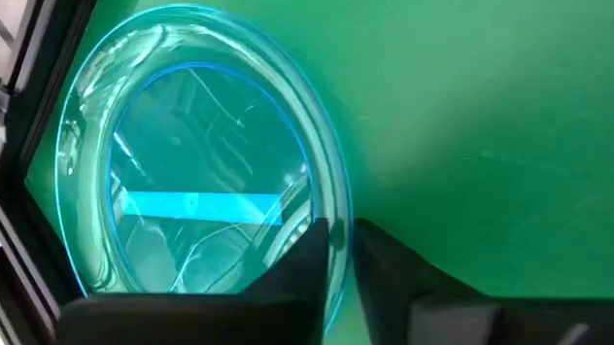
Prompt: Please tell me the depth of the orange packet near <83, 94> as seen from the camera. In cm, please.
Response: There isn't an orange packet in this view.

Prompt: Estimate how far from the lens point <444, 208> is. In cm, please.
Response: Estimated at 8.4 centimetres.

